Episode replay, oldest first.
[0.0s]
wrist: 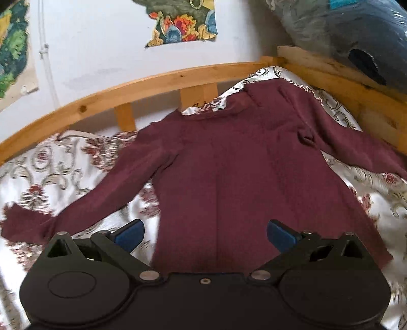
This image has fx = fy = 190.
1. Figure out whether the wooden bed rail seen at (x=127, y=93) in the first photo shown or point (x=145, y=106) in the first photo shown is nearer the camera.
The wooden bed rail seen at (x=127, y=93) in the first photo shown.
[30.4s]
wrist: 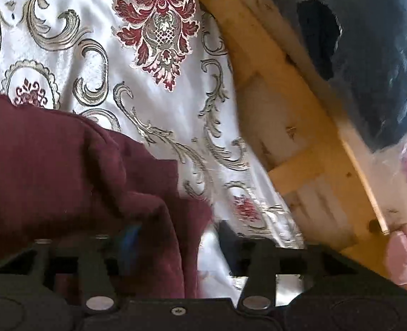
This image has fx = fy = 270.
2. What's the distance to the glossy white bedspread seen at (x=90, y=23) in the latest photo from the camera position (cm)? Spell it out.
Twenty-four centimetres.
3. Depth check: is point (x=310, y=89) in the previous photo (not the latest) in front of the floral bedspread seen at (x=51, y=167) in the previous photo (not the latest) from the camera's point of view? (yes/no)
No.
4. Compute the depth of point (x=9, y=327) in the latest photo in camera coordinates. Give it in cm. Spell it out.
Four centimetres.
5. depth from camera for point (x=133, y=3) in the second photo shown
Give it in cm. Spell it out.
Twenty-seven centimetres.
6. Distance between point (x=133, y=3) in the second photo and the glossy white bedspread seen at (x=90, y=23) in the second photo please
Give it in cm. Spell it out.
Seven centimetres.
